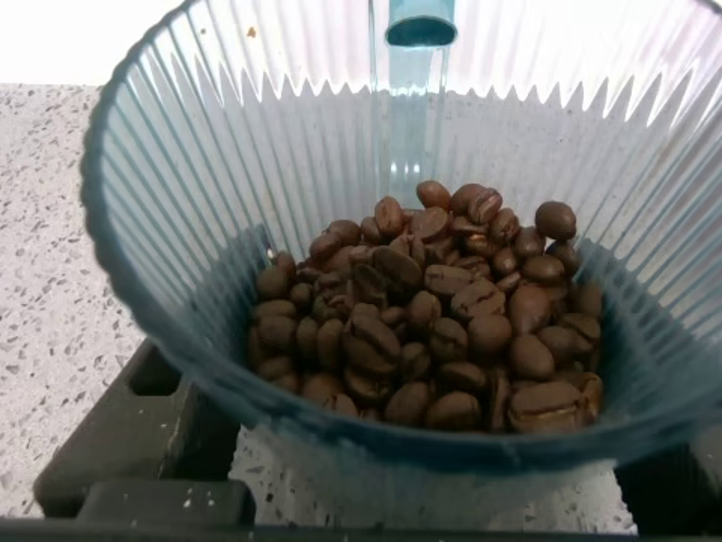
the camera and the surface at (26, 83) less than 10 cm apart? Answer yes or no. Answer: no
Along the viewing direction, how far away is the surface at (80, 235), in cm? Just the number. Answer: 18.8
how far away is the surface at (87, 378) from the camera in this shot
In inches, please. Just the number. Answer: 6.1
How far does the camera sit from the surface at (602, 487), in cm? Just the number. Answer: 12.9
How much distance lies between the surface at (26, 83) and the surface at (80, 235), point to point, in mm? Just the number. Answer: 120
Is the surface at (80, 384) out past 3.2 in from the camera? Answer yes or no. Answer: yes
